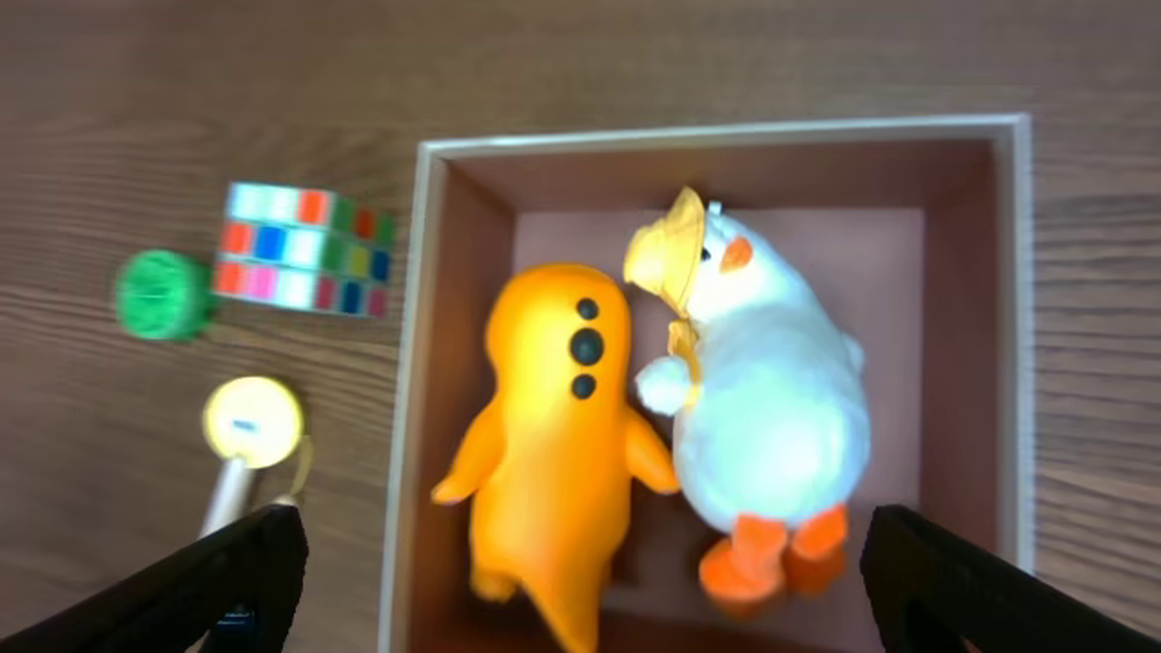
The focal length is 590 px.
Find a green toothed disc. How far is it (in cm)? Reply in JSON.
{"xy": [164, 282], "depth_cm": 33.4}
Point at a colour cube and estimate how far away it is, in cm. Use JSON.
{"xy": [303, 260], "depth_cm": 26.8}
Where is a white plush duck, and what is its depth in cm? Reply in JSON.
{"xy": [755, 383], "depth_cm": 20.1}
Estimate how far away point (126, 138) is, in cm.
38.4
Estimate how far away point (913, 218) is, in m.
0.25
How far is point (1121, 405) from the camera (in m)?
0.23
